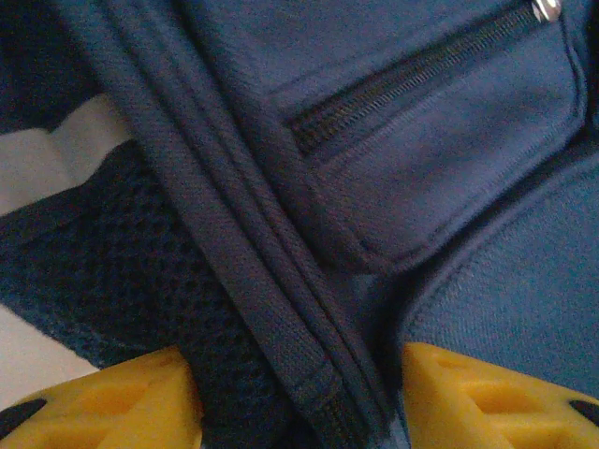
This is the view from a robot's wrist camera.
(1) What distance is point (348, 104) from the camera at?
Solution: approximately 100mm
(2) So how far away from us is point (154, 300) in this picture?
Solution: approximately 82mm
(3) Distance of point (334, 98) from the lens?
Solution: approximately 99mm
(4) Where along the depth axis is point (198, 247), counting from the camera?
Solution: approximately 78mm
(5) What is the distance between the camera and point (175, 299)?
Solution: approximately 79mm
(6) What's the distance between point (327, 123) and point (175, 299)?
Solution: approximately 57mm
